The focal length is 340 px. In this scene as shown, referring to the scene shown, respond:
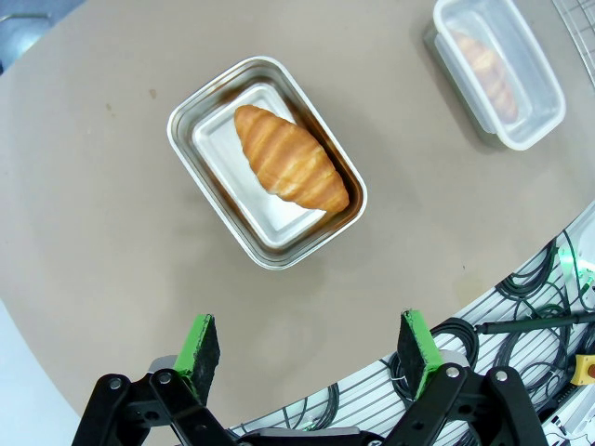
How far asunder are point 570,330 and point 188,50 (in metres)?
0.873

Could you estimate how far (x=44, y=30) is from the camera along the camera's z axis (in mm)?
306

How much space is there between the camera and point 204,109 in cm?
33.2

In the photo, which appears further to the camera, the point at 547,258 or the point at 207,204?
the point at 547,258

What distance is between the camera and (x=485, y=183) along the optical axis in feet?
1.218

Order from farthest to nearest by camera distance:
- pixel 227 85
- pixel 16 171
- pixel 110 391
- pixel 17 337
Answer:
1. pixel 17 337
2. pixel 16 171
3. pixel 227 85
4. pixel 110 391

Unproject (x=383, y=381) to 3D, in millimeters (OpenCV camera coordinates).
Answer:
(153, 272, 540)

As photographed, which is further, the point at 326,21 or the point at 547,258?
the point at 547,258

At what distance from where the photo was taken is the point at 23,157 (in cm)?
33.3

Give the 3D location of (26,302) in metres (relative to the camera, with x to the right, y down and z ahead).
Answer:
(-0.385, 0.106, 0.361)

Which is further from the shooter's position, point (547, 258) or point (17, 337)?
point (547, 258)

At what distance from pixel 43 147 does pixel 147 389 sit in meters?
0.398

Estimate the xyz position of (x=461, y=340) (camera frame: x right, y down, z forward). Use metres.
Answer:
(0.301, 0.207, 0.543)

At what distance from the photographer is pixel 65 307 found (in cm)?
36.5

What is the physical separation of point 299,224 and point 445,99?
0.751 feet

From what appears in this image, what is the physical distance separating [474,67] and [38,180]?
540 mm

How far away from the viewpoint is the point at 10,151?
330 millimetres

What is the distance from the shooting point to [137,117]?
339 mm

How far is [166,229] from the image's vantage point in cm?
35.9

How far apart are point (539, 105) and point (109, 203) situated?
55.5cm

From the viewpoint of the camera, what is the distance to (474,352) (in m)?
0.541

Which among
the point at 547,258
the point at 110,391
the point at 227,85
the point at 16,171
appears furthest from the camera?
the point at 547,258

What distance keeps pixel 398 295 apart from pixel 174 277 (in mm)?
263
